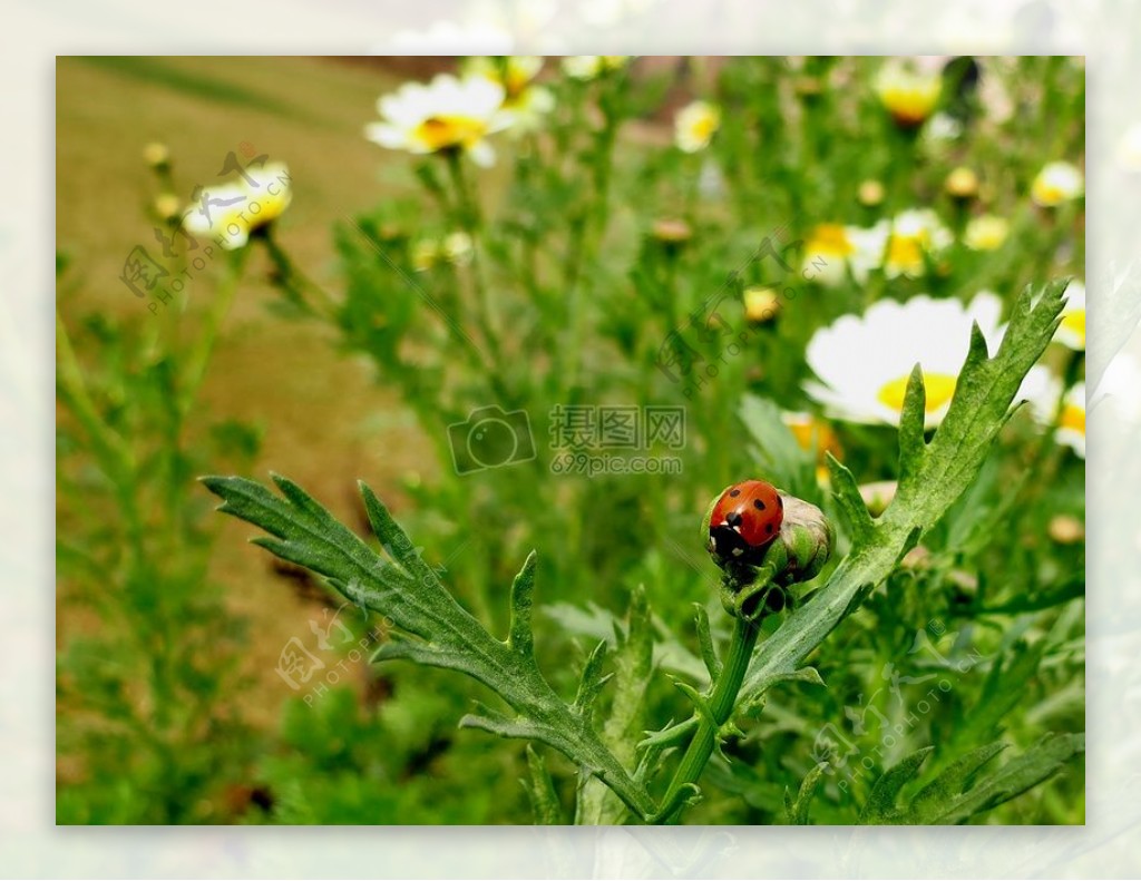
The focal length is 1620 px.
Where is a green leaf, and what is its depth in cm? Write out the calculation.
Pixel: (431, 618)
Endpoints: (202, 478), (651, 800)
Span in the image = sqrt((651 - 202)^2 + (800 - 478)^2) = 553 px
Physical span ≈ 4.3 cm
Depth = focal length * physical span / span in the image = 1620 * 4.3 / 553 = 12.6 cm
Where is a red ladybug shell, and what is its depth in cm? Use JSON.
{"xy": [750, 511], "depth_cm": 12.1}
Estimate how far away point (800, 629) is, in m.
0.126
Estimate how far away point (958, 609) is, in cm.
15.7
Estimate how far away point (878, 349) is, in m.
0.182
